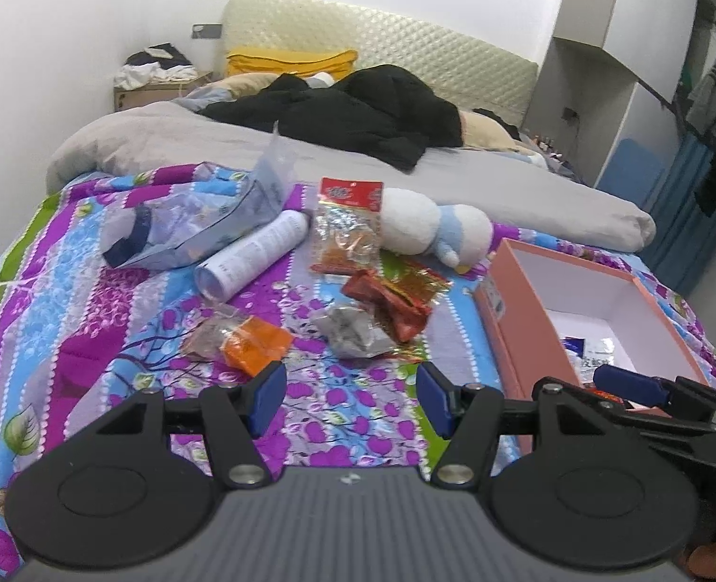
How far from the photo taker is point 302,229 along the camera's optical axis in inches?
21.57

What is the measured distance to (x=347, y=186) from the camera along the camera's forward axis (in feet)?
1.80

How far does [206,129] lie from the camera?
0.67 meters

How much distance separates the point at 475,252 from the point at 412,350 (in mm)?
220

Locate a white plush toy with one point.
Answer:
(428, 224)

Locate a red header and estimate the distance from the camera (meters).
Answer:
(351,194), 0.549 meters

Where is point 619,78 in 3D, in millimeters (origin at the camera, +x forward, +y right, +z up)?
(1396, 1593, 1273)

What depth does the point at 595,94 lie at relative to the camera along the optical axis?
1.64 meters

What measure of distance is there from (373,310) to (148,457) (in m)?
0.42

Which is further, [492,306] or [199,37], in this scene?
[199,37]

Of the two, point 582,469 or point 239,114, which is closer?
point 582,469

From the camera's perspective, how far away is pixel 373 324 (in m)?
0.44

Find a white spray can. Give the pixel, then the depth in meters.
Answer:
[253,255], 0.454 meters

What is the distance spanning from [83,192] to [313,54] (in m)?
1.44

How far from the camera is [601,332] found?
1.867 ft

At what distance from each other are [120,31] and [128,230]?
1526 millimetres

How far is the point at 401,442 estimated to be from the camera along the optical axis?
33.1 centimetres

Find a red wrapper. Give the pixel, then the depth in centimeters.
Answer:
(391, 304), 46.5 centimeters

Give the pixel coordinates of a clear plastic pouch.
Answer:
(197, 221)

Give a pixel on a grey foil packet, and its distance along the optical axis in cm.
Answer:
[353, 333], 43.4 cm

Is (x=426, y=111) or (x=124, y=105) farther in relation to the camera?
(x=124, y=105)

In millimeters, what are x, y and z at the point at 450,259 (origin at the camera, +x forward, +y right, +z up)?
(562, 150, 51)

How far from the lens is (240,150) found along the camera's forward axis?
2.146 feet
